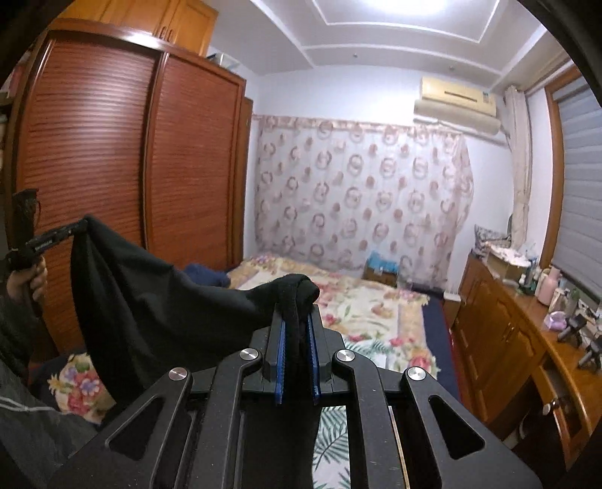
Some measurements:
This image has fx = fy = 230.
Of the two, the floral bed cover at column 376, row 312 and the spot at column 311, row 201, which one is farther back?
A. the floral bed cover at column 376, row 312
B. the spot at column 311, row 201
B
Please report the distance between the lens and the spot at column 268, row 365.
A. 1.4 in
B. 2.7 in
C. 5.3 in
B
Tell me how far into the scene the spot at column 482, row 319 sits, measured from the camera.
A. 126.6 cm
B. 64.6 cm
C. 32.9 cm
A
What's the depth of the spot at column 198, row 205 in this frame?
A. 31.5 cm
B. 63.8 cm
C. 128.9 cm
C
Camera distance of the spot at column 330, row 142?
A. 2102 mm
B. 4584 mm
A
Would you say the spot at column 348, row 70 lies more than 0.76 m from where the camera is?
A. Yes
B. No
A
